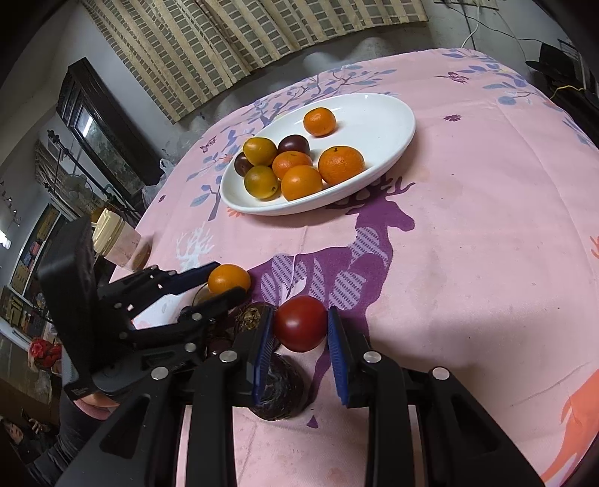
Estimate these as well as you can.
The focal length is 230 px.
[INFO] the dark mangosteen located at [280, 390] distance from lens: 12.2 cm
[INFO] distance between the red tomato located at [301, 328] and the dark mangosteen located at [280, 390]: 4.9 cm
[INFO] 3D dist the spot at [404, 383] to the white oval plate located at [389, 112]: 29.3 cm
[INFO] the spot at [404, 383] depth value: 6.1 cm
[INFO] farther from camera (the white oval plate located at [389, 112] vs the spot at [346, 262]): the white oval plate located at [389, 112]
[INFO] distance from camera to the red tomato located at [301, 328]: 10.9 cm
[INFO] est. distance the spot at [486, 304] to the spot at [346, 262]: 10.8 cm
